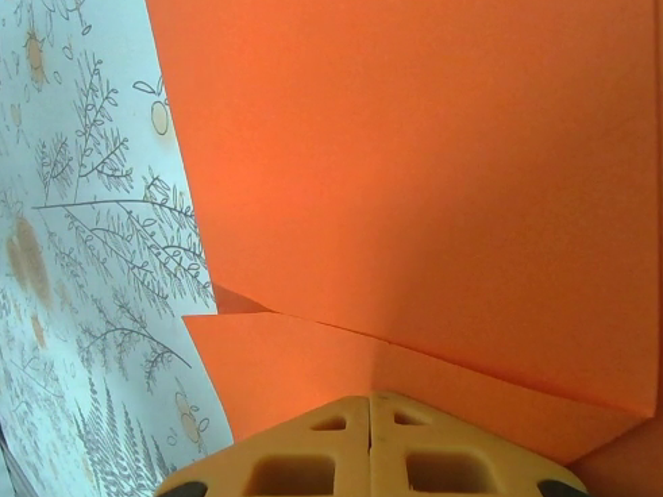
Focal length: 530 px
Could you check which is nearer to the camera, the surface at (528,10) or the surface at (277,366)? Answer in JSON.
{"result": "surface at (528,10)"}

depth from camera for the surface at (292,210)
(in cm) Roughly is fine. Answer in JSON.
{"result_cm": 10}

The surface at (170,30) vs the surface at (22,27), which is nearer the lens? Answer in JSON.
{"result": "surface at (170,30)"}

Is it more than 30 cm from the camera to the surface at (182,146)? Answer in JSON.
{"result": false}

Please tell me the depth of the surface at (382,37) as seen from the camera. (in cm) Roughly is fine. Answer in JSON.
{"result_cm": 7}

